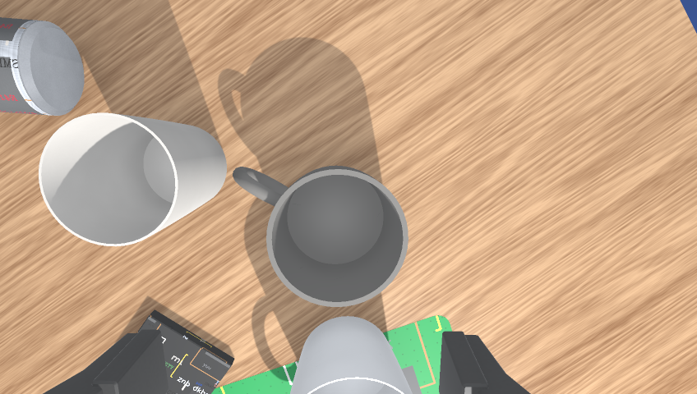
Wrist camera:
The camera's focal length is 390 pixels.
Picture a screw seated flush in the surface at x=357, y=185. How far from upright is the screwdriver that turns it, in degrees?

about 0°

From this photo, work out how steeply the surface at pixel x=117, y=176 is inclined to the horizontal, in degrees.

about 89°

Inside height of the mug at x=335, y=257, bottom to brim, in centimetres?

about 7.5 cm

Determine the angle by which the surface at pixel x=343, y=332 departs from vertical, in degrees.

about 5°

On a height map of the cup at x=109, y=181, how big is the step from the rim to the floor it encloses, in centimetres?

about 11.6 cm

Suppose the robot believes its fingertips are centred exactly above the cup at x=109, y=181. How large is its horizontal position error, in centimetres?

about 12.1 cm

